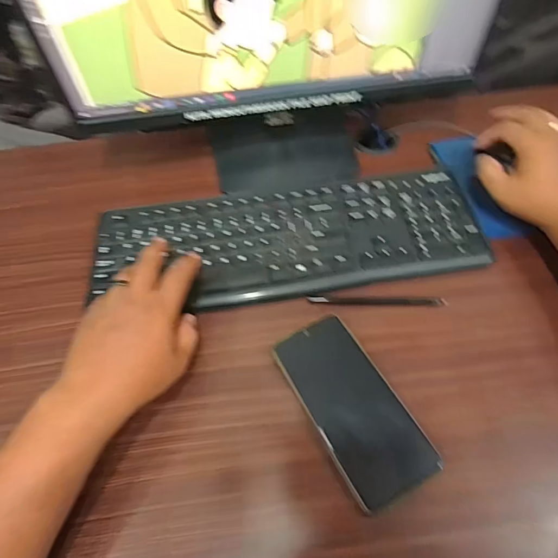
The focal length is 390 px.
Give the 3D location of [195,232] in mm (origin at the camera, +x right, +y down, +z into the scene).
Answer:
(-96, -54, 445)

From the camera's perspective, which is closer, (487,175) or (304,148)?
(487,175)

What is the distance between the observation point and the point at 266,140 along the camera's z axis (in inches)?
20.92

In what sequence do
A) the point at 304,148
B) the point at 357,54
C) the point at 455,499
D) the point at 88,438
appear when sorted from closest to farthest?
the point at 88,438
the point at 455,499
the point at 357,54
the point at 304,148

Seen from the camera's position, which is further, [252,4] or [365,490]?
[252,4]

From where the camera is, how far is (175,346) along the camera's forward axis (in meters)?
0.33

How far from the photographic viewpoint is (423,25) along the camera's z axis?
433mm

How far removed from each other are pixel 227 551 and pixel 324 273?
261 millimetres

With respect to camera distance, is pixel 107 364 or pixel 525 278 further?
pixel 525 278

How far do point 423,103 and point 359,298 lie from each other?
0.37m

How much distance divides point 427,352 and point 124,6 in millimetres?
445

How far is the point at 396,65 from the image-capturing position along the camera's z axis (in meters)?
0.46

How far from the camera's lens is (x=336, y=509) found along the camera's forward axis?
1.023 ft

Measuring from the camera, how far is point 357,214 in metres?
0.45

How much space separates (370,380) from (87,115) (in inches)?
16.73

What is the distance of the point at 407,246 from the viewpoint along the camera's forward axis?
426 millimetres

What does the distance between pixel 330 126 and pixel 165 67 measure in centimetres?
23.6

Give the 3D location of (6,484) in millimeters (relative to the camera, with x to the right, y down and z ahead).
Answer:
(-179, 135, 253)

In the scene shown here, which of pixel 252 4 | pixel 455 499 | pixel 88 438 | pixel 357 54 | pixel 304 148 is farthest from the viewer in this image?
pixel 304 148

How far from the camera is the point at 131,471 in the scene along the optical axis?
0.33 meters

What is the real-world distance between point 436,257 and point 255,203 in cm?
21.5

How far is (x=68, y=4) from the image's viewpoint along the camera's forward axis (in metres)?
0.36

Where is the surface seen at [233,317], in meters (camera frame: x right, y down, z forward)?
(-0.048, 0.041, 0.407)
